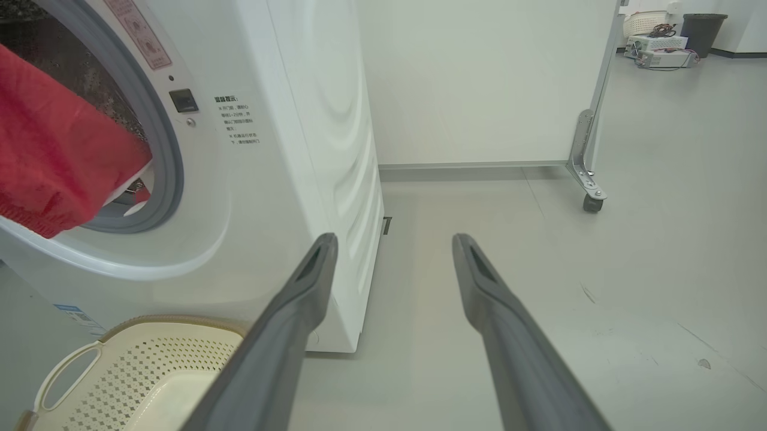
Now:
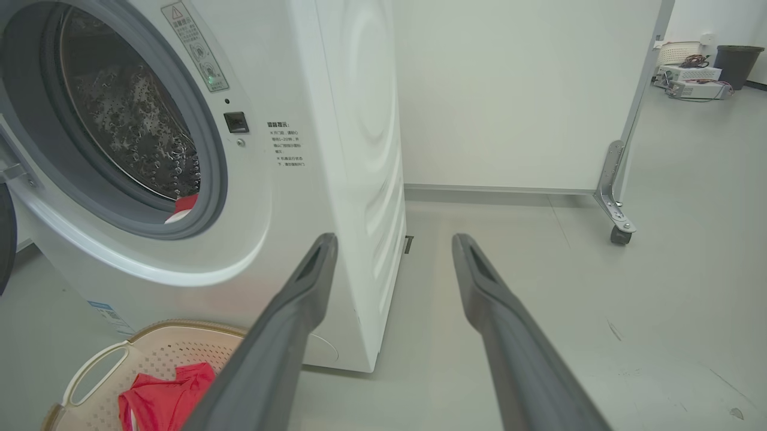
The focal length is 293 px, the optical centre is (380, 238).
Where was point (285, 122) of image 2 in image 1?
[233, 96]
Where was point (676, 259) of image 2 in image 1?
[646, 223]
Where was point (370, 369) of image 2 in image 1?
[352, 349]
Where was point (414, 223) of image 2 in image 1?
[391, 204]
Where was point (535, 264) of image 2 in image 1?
[511, 237]
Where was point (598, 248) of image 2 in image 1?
[572, 217]
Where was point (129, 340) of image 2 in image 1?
[101, 340]
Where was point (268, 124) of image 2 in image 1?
[216, 99]
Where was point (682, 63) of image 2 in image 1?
[650, 33]
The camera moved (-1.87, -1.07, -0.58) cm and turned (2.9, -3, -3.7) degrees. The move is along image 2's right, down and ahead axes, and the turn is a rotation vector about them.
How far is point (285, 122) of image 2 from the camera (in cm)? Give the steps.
Match in image 1: (233, 96)
Lens distortion: small
With the camera's turn undone = (233, 96) rotated by (-2.9, 3, 3.7) degrees = (263, 109)
Parallax in x = 263 - 285 = -22 px
Pixels from centre = 263 - 380 = -117 px
Depth = (focal length × move right - pixels from centre × move ahead) / parallax = (293 × (-1.87) - (-117) × (-0.58)) / (-22) = (-547.91 - 67.86) / (-22) = -615.77 / (-22) = 28.0 cm
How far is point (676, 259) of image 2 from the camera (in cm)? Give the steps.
Match in image 1: (646, 223)
Lens distortion: too large to triangulate
Depth ≈ 73.4 cm
